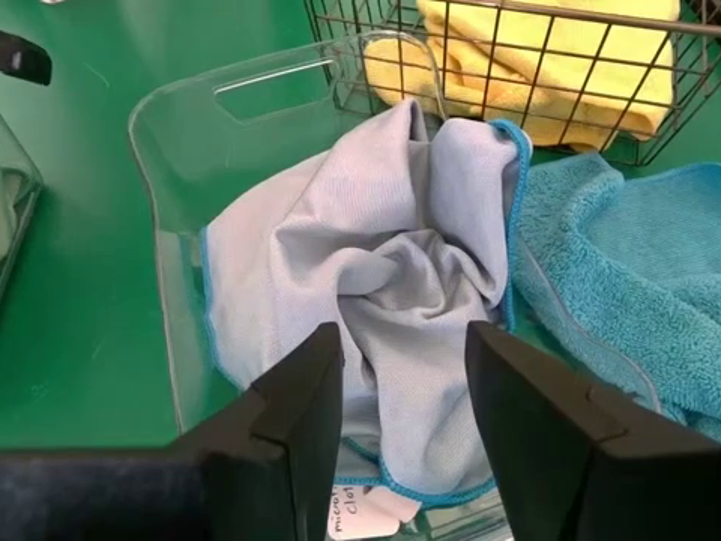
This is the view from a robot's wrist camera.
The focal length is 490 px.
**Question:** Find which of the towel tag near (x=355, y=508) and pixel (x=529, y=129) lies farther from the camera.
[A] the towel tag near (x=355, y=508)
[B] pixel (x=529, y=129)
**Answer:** [B]

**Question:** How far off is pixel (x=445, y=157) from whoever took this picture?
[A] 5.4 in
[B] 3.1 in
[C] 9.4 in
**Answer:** [C]

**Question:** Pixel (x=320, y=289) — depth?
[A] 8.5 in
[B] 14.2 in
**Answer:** [A]

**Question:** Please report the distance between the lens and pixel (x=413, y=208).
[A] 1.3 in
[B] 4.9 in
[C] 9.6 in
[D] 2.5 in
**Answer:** [C]

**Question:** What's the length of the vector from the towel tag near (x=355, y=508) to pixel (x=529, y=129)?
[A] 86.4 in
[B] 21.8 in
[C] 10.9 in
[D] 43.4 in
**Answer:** [C]

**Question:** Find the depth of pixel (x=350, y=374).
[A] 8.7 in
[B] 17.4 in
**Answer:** [A]

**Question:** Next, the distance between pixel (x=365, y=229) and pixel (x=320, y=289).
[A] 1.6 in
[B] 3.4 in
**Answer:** [A]

